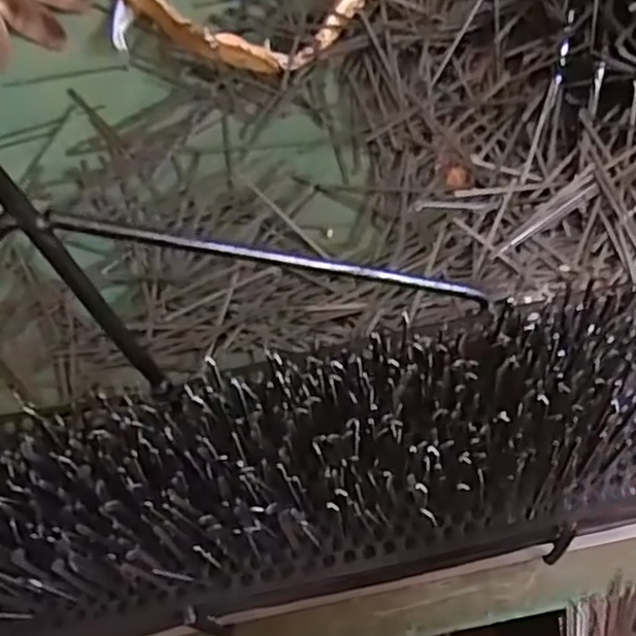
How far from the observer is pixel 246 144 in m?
0.667

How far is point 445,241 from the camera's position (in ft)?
1.863

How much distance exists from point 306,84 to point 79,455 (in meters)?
0.412

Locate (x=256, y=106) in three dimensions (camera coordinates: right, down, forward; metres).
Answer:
(-0.047, -0.177, 0.683)

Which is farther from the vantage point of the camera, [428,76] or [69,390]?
[428,76]

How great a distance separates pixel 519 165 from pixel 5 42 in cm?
49.1

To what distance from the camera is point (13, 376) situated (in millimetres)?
589

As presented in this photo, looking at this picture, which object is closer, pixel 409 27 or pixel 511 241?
pixel 511 241

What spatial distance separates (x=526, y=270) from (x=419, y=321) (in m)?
0.091

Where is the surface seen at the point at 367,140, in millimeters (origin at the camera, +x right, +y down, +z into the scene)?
(47, -143, 633)

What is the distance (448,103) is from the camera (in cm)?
63.3

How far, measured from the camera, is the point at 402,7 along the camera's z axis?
0.689m

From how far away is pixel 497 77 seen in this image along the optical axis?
0.638 meters

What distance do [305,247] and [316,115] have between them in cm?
13.5

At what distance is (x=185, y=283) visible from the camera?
1.946ft

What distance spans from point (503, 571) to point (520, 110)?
0.377 meters

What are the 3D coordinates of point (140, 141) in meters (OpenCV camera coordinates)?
(-0.145, -0.143, 0.685)

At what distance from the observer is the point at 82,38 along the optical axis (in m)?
0.756

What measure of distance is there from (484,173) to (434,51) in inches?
5.34

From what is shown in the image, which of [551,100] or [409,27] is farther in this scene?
[409,27]

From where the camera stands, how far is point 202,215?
2.067ft
